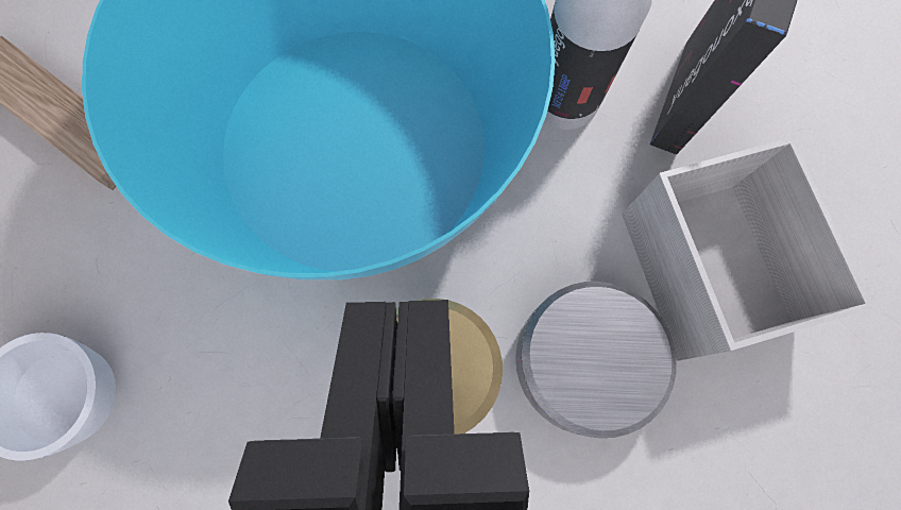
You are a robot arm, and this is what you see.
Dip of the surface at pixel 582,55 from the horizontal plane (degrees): 90
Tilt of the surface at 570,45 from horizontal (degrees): 90
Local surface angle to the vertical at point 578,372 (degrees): 90
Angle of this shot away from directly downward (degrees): 15
